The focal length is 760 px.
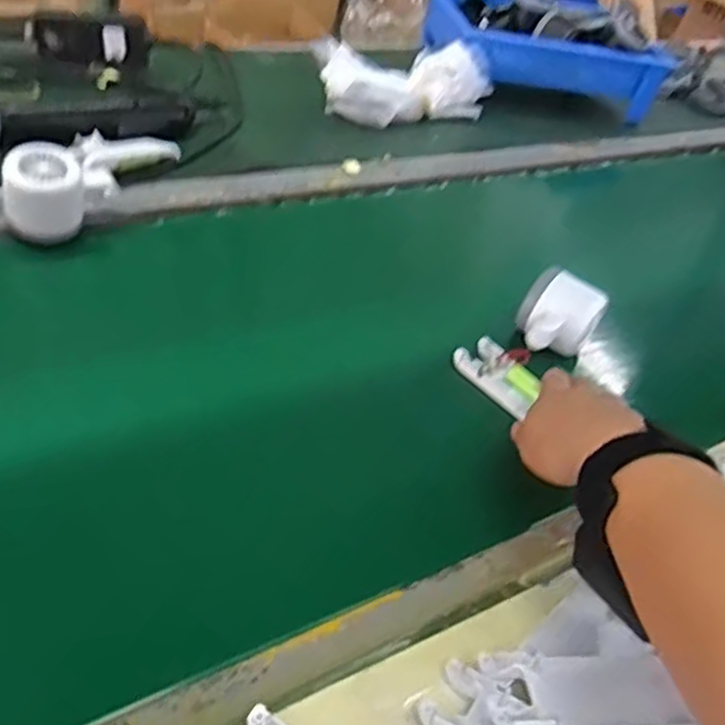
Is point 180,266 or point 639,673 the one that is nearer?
point 639,673

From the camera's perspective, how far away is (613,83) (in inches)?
41.41

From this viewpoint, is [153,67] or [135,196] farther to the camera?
[153,67]

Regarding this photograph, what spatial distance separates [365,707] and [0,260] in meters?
0.43

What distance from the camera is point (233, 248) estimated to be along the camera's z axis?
67.0 centimetres

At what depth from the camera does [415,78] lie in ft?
3.02

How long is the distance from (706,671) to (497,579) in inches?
6.61

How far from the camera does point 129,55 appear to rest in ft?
2.74

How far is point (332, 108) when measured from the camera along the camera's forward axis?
2.923ft

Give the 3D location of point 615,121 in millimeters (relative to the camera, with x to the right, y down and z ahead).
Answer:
(356, -339, 1084)

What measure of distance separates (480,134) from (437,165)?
0.14m

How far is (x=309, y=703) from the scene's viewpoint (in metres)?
0.36

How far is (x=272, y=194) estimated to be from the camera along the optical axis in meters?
0.73

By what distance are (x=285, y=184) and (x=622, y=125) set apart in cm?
58.4

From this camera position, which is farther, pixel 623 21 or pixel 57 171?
pixel 623 21

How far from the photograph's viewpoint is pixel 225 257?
65.8 centimetres

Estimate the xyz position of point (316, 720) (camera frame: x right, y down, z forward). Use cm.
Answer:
(-2.1, 16.7, 35.4)

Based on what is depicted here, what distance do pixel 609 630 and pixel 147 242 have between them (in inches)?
18.10

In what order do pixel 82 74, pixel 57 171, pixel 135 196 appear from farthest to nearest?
1. pixel 82 74
2. pixel 135 196
3. pixel 57 171

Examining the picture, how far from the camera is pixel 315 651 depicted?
385mm

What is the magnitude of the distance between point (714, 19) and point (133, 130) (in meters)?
2.06

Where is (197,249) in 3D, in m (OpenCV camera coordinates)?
(-0.142, -0.097, 0.651)

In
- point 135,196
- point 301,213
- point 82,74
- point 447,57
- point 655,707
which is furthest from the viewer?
point 447,57
